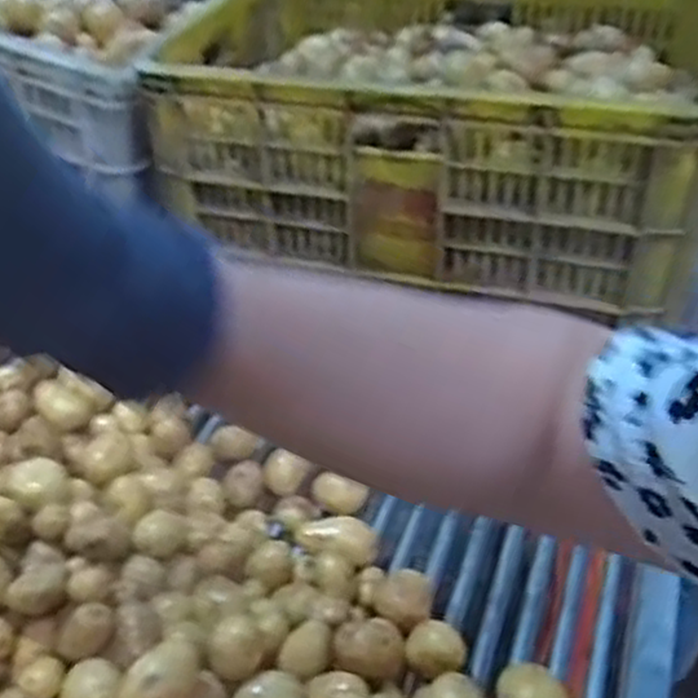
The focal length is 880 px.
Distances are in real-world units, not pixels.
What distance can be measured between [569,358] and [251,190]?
58.8 centimetres

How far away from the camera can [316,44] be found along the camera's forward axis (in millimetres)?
981

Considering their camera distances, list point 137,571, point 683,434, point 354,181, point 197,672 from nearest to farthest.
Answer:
point 683,434 < point 197,672 < point 137,571 < point 354,181

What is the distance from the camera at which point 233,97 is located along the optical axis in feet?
2.667

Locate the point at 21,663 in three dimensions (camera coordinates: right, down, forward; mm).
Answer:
(-228, 219, 593)

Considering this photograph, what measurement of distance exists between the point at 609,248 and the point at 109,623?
52.3 centimetres

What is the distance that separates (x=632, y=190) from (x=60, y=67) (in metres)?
0.559

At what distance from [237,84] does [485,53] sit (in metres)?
0.296

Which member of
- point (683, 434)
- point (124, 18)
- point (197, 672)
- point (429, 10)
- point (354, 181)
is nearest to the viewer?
point (683, 434)

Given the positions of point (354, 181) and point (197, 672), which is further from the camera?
point (354, 181)

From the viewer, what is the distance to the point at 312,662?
60.4 centimetres

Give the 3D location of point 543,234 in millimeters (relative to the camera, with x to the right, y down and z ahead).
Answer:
(172, -101, 804)

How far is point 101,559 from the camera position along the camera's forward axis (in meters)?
0.677

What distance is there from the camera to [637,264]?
79.9cm

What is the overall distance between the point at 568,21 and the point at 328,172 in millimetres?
391

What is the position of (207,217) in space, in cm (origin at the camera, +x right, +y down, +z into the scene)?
(-14.5, -13.4, 90.4)

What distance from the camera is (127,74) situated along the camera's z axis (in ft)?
2.796

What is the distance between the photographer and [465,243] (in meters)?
0.844

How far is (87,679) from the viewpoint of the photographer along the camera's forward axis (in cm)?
56.7

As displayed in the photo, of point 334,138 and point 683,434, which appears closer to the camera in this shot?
point 683,434

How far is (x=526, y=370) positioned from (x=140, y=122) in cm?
64.5

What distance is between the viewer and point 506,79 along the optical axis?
819 millimetres

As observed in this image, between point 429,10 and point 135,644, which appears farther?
point 429,10
